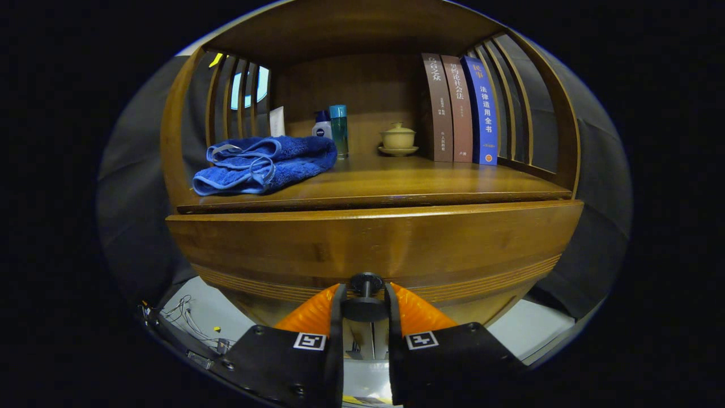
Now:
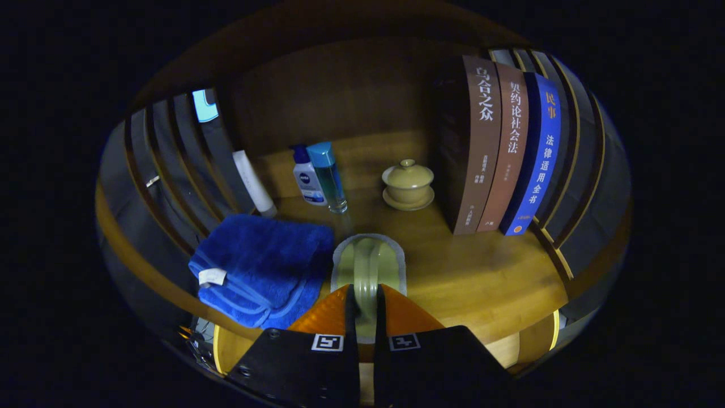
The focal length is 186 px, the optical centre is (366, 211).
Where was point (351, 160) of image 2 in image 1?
[357, 130]
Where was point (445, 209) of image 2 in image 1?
[427, 154]
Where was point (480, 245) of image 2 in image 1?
[457, 163]
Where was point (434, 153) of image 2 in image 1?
[417, 123]
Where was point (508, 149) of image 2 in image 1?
[457, 97]
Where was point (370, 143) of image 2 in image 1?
[371, 118]
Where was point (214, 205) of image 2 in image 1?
[244, 137]
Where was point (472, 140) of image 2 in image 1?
[431, 89]
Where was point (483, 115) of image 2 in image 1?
[435, 78]
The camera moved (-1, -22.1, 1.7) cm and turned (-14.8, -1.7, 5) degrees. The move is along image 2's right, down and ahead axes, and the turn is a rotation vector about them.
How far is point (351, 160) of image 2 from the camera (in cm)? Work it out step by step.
Match in image 1: (357, 130)
Lens distortion: too large to triangulate
Depth ≈ 33.6 cm
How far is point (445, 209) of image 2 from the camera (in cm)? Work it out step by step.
Match in image 1: (427, 154)
Lens distortion: too large to triangulate
Depth ≈ 27.3 cm
